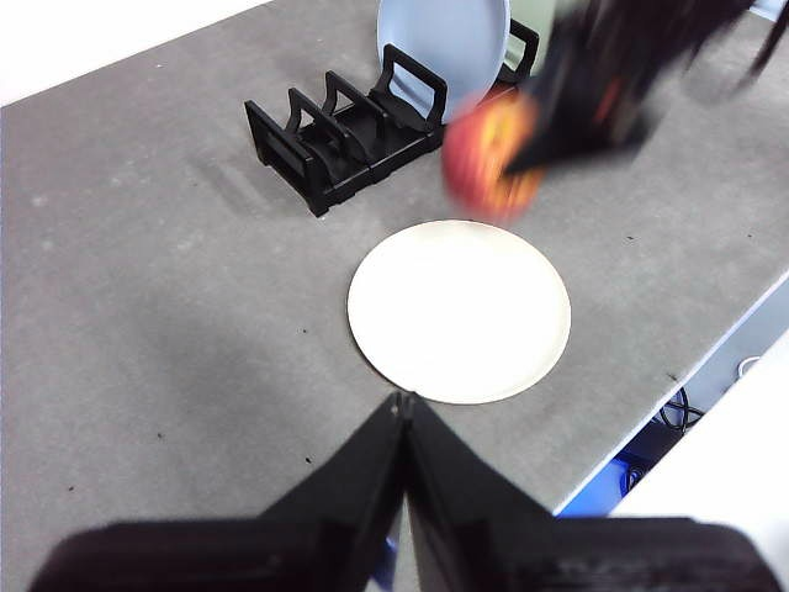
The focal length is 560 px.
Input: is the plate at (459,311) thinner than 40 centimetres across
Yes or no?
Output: Yes.
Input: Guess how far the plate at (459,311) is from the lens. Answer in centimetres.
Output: Maybe 51.8 centimetres.
